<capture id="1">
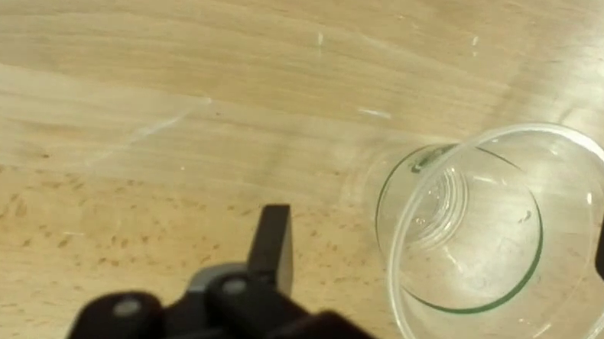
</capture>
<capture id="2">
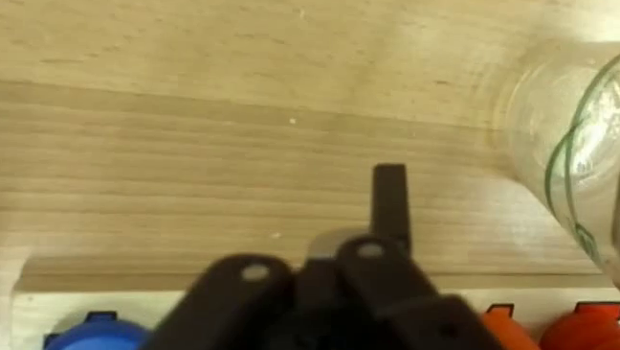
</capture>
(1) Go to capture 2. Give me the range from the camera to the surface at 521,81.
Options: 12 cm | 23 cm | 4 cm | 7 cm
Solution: 23 cm
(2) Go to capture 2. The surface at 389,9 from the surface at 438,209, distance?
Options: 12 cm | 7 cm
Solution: 7 cm
